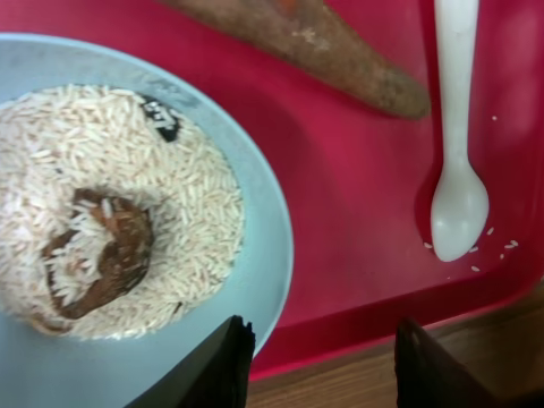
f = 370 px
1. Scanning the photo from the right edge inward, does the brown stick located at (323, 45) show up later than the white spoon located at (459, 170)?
Yes
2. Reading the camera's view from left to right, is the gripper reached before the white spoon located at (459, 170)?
Yes
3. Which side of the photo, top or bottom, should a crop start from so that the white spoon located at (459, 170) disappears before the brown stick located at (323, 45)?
Bottom
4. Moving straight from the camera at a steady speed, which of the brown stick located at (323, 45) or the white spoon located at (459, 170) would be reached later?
The white spoon
